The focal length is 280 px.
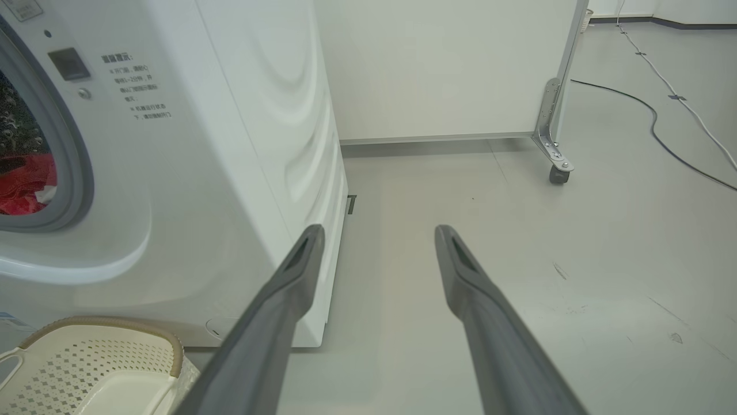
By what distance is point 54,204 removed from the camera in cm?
28.6

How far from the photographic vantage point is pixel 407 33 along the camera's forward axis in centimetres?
68.7

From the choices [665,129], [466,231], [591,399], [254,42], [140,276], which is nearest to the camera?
[254,42]

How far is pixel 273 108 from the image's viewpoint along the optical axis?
1.076ft

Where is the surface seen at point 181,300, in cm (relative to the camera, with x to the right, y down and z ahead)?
(-24.8, 9.6, 37.6)

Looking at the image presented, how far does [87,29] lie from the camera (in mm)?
164

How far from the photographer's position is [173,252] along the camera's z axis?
12.05 inches

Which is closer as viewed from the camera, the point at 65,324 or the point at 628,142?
the point at 65,324

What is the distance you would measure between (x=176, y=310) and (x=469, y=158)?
0.855 meters

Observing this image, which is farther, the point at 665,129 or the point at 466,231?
the point at 665,129

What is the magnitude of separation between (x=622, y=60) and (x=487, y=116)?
4.634 feet

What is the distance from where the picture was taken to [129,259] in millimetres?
328

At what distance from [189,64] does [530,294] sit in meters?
0.604

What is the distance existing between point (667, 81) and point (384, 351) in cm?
179.9

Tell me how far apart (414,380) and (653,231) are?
64.2 centimetres

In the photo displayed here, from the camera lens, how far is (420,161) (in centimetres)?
92.9

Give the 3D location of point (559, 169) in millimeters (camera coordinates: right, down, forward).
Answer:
(500, -156, 724)

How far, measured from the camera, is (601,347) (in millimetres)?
450

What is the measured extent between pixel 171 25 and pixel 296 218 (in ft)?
0.797

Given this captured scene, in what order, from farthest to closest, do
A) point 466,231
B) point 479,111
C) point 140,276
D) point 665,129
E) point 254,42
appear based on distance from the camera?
point 665,129 → point 479,111 → point 466,231 → point 140,276 → point 254,42

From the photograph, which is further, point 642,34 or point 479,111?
point 642,34

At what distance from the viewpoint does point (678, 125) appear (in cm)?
93.8

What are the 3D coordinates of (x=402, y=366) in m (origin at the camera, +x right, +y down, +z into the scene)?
(0.059, 0.226, 0.464)
